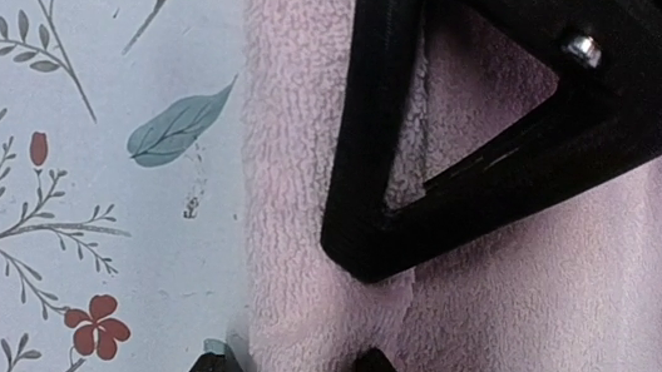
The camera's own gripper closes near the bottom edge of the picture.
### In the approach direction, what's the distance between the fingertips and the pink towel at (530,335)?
8 mm

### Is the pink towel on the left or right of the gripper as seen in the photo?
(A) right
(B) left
A

